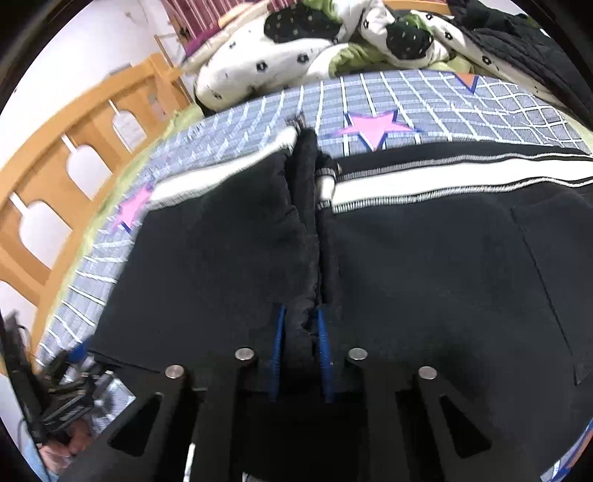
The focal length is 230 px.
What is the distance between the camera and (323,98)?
1.140ft

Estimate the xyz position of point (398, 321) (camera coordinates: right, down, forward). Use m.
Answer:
(0.054, 0.039, 0.115)

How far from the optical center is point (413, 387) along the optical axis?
2.41 inches

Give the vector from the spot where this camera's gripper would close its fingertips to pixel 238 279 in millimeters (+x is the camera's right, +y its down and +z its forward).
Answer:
(-43, -18, 20)

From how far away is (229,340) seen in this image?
5.22 inches

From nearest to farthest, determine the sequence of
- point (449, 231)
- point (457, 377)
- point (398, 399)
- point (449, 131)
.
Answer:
point (398, 399) < point (457, 377) < point (449, 231) < point (449, 131)

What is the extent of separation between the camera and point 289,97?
38.8cm

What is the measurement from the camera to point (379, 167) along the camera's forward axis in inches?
7.51

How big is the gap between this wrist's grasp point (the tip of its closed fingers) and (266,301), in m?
0.024

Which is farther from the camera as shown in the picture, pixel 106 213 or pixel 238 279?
pixel 106 213

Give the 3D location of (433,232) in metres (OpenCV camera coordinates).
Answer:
(0.091, -0.014, 0.137)

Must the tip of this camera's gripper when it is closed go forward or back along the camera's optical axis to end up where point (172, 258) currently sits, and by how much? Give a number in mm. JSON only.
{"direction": "forward", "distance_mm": 48}

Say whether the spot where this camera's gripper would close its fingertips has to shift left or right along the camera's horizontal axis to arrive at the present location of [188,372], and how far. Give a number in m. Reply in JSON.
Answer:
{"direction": "left", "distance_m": 0.041}

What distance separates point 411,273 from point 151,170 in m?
0.592

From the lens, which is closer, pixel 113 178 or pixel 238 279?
pixel 238 279

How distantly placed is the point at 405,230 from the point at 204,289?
5.86 inches

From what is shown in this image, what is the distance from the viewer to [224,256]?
0.158 m

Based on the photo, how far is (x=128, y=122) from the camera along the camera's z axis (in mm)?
574

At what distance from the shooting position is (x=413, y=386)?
0.061 m

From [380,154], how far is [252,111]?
340 millimetres

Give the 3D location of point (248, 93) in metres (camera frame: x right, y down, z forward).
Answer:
(-0.133, -0.404, 0.469)

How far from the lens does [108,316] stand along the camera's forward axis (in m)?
0.164

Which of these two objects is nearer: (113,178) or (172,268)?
(172,268)

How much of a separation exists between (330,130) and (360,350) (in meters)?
0.278

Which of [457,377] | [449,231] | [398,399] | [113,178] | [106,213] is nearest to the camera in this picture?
[398,399]

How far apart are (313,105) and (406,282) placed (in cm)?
35.1

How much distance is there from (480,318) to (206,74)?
0.696 metres
